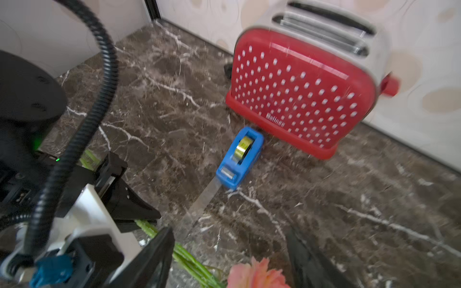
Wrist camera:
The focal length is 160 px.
The toaster is the target; the vertical direction the blue tape dispenser needs to travel in the image is up.
The sideways direction that takes the gripper away from the toaster is left.
From the camera's view, the hand is located, with respect to the blue tape dispenser, on the left.
